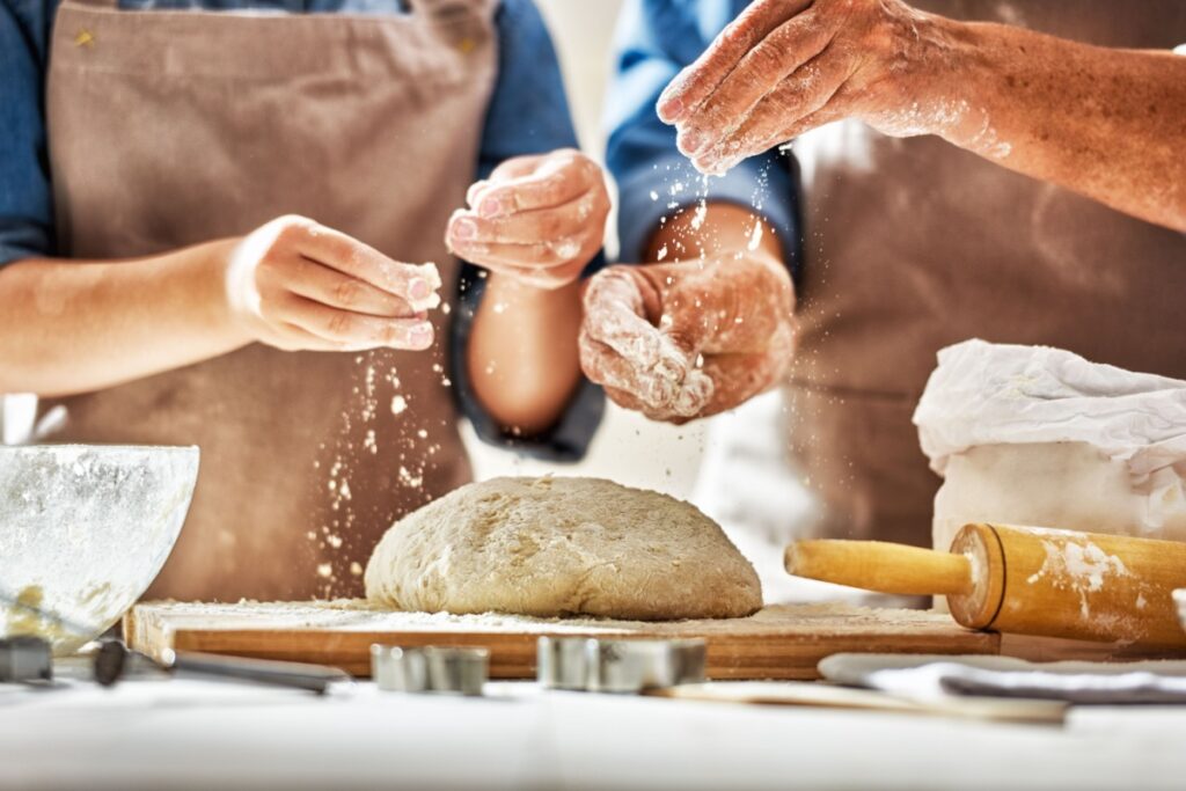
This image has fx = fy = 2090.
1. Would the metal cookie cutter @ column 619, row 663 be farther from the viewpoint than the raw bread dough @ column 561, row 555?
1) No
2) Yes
1)
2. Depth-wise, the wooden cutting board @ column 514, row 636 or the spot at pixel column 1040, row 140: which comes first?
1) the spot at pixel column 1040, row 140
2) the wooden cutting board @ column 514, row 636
2)
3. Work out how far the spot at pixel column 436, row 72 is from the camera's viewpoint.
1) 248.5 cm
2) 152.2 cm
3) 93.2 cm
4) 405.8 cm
2)
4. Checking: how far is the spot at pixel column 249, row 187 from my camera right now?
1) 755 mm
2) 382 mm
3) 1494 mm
3)
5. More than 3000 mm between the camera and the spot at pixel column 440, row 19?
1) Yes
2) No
2)
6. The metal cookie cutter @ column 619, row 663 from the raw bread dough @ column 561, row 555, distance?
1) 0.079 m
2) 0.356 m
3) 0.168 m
3)
